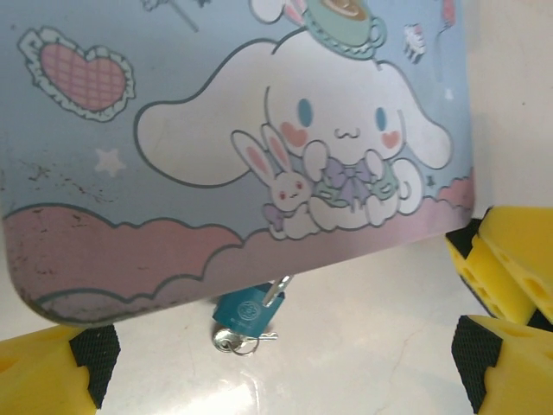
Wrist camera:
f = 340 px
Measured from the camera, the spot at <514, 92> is 36.7 centimetres away.
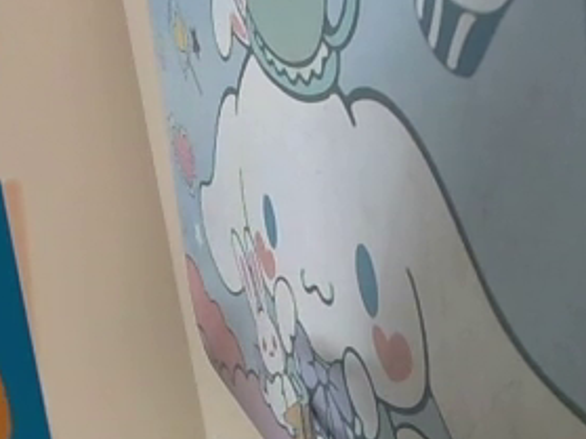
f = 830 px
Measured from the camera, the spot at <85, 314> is 73.5 centimetres away.
